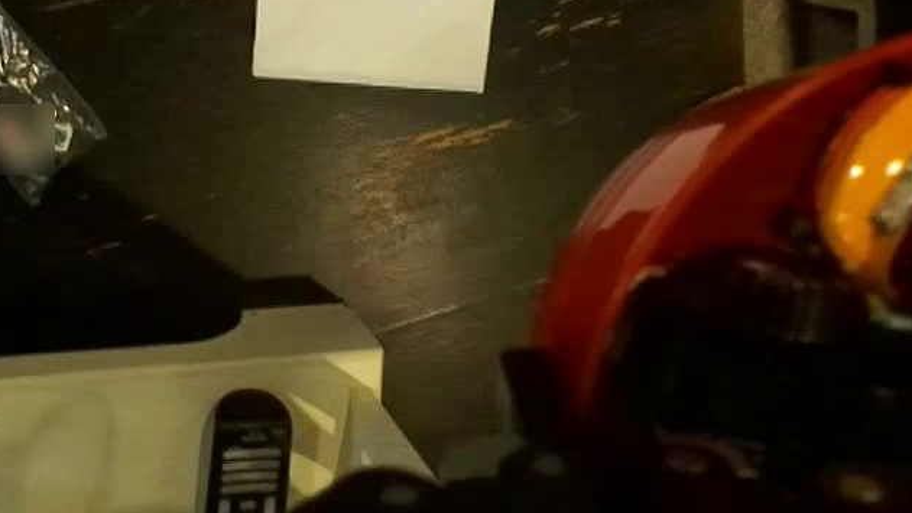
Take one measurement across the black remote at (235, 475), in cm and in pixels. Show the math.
True size ~ 5.3 cm
Edge pixels: (207, 474), (288, 479)
Size in the image = sqrt((288 - 207)**2 + (479 - 474)**2) = 81 px
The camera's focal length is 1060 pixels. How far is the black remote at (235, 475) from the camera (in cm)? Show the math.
Depth = focal length * true size / size in the image = 1060 * 5.3 / 81 = 69.4 cm
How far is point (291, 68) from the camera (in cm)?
73.1
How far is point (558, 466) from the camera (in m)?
0.128
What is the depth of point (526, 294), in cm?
85.8
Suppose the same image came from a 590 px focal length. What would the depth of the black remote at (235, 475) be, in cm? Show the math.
Depth = focal length * true size / size in the image = 590 * 5.3 / 81 = 38.6 cm
